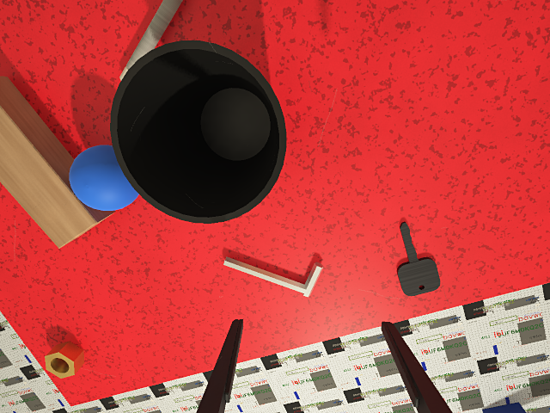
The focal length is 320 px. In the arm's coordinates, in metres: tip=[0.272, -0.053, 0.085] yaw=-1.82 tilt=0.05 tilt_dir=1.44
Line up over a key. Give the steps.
Key: at (416, 269)
Spot straight below the gripper: (307, 234)
Error right in the image ≈ 0.079 m
Error up in the image ≈ -0.024 m
Image right, in the arm's axes = (cos(yaw), sin(yaw)) = (cos(-1.82), sin(-1.82)) = (-0.247, -0.969)
Image up, in the arm's axes = (-sin(yaw), cos(yaw)) = (0.969, -0.247)
Move = error right * image right + error up * image up = 0.079 * (-0.247, -0.969) + (-0.024) * (0.969, -0.247) = (-0.043, -0.071) m
Goal = tip + move = (0.272, -0.053) + (-0.043, -0.071) = (0.229, -0.124) m
Distance to move = sqrt((-0.043)^2 + (-0.071)^2) = 0.083 m
Lined up to begin with (within 0.02 m)? 0.083 >= 0.02, so no
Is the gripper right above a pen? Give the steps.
Pen: at (154, 31)
Spot straight below the gripper: (307, 234)
Error right in the image ≈ -0.096 m
Error up in the image ≈ 0.133 m
Image right, in the arm's axes = (cos(yaw), sin(yaw)) = (cos(-1.82), sin(-1.82)) = (-0.247, -0.969)
Image up, in the arm's axes = (-sin(yaw), cos(yaw)) = (0.969, -0.247)
Move = error right * image right + error up * image up = -0.096 * (-0.247, -0.969) + 0.133 * (0.969, -0.247) = (0.153, 0.060) m
Goal = tip + move = (0.272, -0.053) + (0.153, 0.060) = (0.425, 0.007) m
Distance to move = sqrt(0.153^2 + 0.060^2) = 0.164 m
Lined up (within 0.02 m)? 0.164 >= 0.02, so no
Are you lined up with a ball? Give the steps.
Ball: at (100, 180)
Spot straight below the gripper: (307, 234)
Error right in the image ≈ -0.124 m
Error up in the image ≈ 0.049 m
Image right, in the arm's axes = (cos(yaw), sin(yaw)) = (cos(-1.82), sin(-1.82)) = (-0.247, -0.969)
Image up, in the arm's axes = (-sin(yaw), cos(yaw)) = (0.969, -0.247)
Move = error right * image right + error up * image up = -0.124 * (-0.247, -0.969) + 0.049 * (0.969, -0.247) = (0.078, 0.108) m
Goal = tip + move = (0.272, -0.053) + (0.078, 0.108) = (0.350, 0.055) m
Distance to move = sqrt(0.078^2 + 0.108^2) = 0.133 m
Lined up (within 0.02 m)? 0.133 >= 0.02, so no
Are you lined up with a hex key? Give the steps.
Hex key: at (279, 279)
Spot straight below the gripper: (307, 234)
Error right in the image ≈ -0.020 m
Error up in the image ≈ -0.035 m
Image right, in the arm's axes = (cos(yaw), sin(yaw)) = (cos(-1.82), sin(-1.82)) = (-0.247, -0.969)
Image up, in the arm's axes = (-sin(yaw), cos(yaw)) = (0.969, -0.247)
Move = error right * image right + error up * image up = -0.020 * (-0.247, -0.969) + (-0.035) * (0.969, -0.247) = (-0.029, 0.028) m
Goal = tip + move = (0.272, -0.053) + (-0.029, 0.028) = (0.243, -0.025) m
Distance to move = sqrt((-0.029)^2 + 0.028^2) = 0.040 m
Lined up (within 0.02 m)? 0.040 >= 0.02, so no
